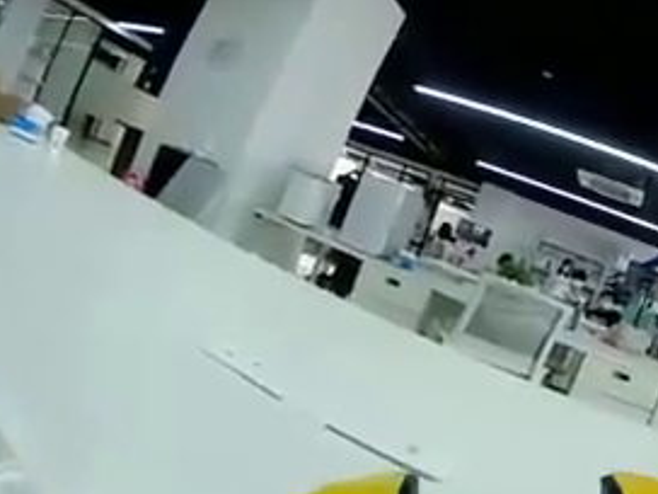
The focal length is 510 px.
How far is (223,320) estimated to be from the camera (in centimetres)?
66.6

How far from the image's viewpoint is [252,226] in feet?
10.97

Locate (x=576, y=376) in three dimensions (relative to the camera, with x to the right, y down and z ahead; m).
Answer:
(1.065, 0.583, 2.006)

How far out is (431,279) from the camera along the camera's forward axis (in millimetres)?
2468

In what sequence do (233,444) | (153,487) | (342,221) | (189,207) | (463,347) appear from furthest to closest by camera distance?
(342,221) → (463,347) → (189,207) → (233,444) → (153,487)

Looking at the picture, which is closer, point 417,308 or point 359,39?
point 417,308

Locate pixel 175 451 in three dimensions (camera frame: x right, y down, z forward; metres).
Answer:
(-0.116, 0.134, 0.325)

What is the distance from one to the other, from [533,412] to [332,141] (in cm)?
323.5

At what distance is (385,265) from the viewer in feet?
8.39

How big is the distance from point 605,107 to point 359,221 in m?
2.39

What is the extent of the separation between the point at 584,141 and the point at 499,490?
14.104ft

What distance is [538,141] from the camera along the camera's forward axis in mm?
4209

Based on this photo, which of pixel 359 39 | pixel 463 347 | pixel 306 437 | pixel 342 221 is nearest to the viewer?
pixel 306 437

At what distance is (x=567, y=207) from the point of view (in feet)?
13.48

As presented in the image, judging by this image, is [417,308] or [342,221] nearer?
[417,308]

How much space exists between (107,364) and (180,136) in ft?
10.54

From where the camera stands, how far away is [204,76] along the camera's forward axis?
3386 mm

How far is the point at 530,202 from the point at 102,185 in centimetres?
379.5

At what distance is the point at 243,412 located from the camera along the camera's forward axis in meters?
0.43

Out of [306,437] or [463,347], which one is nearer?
[306,437]

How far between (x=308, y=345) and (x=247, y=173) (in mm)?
2579

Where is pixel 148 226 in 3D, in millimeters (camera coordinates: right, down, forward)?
(-412, -45, 1101)

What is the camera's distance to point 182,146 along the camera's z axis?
3089mm
